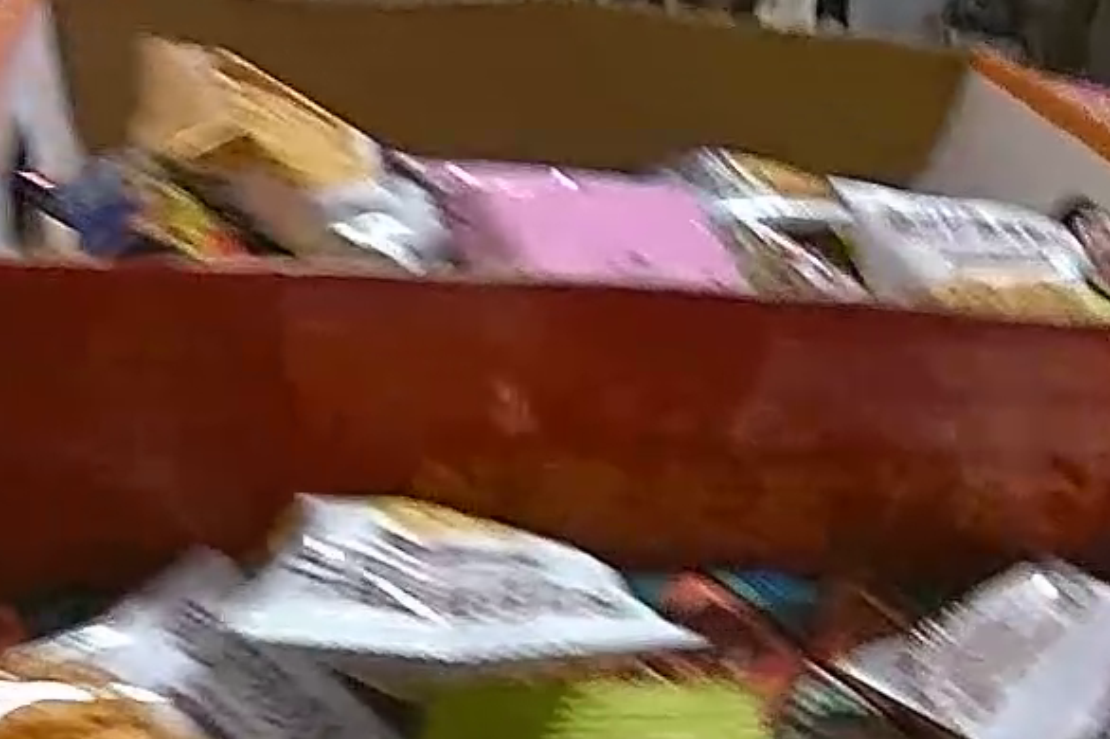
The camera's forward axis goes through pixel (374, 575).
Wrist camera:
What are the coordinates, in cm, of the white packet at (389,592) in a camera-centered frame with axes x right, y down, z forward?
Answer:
(0.6, 0.7, 20.3)
